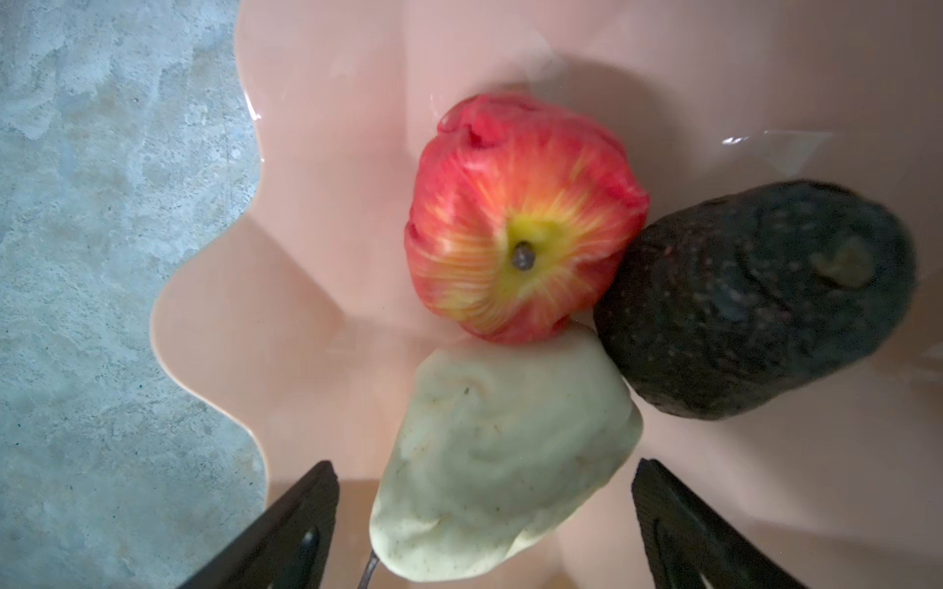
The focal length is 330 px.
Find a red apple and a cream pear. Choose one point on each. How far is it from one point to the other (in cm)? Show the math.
Red apple: pixel (521, 229), depth ≈ 7.9 cm
Cream pear: pixel (500, 459), depth ≈ 8.4 cm
Gap across the image ≈ 5.4 cm
Depth gap = 8.4 - 7.9 = 0.5 cm
Total distance = sqrt(gap across the image^2 + depth gap^2) = sqrt(5.4^2 + 0.5^2) = 5.4 cm
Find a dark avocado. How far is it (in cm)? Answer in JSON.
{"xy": [755, 301], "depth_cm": 6.9}
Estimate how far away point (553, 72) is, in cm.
11.7
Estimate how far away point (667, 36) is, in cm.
10.4
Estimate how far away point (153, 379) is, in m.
0.187
